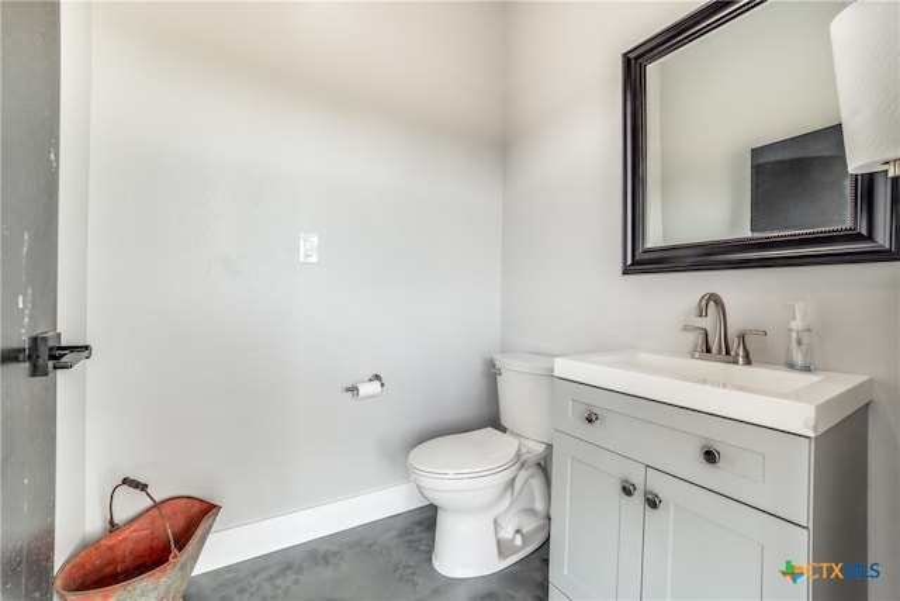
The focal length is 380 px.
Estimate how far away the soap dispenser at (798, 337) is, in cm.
101.9
